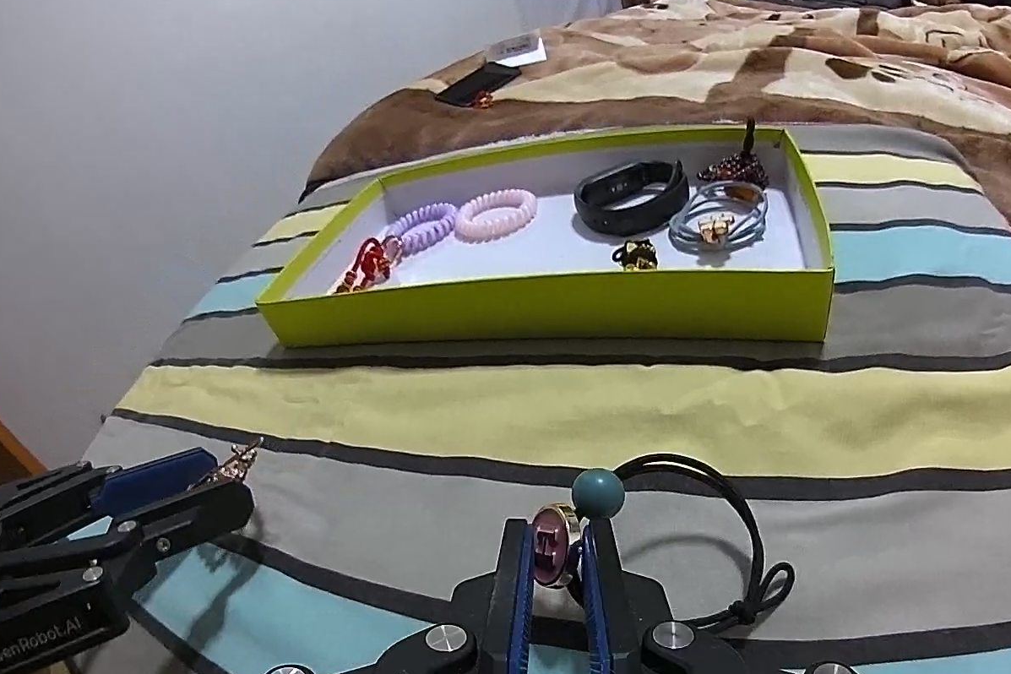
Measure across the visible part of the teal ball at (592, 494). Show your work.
Real span ≈ 1.3 cm
Opposite edges: (571, 494), (624, 494)
Span in pixels = 624 - 571 = 53 px
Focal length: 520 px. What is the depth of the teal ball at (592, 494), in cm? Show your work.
Depth = focal length * real span / span in pixels = 520 * 1.3 / 53 = 12.8 cm
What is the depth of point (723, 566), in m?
0.13
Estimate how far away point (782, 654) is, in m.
0.11
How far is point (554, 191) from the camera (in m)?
0.31
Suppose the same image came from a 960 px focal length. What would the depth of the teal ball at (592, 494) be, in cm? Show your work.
Depth = focal length * real span / span in pixels = 960 * 1.3 / 53 = 23.5 cm
